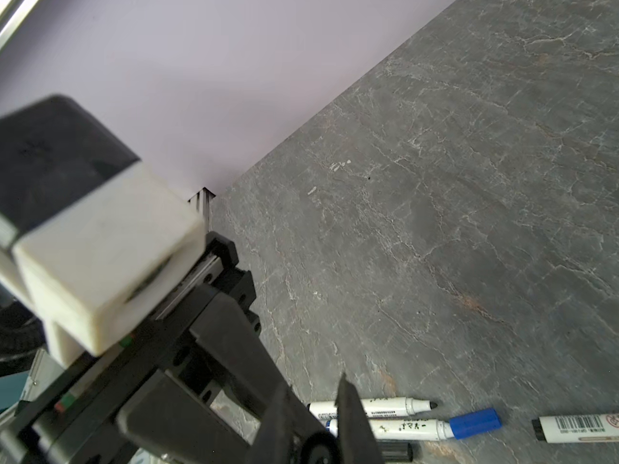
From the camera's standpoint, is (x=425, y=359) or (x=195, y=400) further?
(x=425, y=359)

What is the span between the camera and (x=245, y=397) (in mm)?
128

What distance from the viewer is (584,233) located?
0.265 meters

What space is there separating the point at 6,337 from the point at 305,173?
17.30 inches

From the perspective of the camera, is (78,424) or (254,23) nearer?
(78,424)

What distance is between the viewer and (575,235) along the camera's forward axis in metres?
0.268

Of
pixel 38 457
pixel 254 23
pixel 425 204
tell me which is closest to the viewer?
pixel 38 457

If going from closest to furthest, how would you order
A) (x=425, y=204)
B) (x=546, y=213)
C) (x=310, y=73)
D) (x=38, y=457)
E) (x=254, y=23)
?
(x=38, y=457) < (x=546, y=213) < (x=425, y=204) < (x=254, y=23) < (x=310, y=73)

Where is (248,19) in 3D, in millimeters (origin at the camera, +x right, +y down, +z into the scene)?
(-96, -314, 498)

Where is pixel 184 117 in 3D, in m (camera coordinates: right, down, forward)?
(-0.227, -0.197, 0.582)

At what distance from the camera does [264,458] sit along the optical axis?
6.7 centimetres

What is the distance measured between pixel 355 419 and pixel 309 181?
0.447m

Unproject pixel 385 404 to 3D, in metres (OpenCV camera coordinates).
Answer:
(0.066, 0.139, 0.284)

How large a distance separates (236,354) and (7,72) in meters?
0.629

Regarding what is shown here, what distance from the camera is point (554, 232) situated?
0.278 m

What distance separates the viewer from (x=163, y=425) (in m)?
0.111

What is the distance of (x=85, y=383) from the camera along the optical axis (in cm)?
11.4

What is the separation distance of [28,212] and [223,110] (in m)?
0.574

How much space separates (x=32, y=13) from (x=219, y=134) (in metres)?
0.298

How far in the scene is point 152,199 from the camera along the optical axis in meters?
0.071

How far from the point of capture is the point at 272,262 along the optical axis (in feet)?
1.546

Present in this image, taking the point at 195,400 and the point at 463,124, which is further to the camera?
the point at 463,124

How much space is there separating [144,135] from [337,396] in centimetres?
63.2
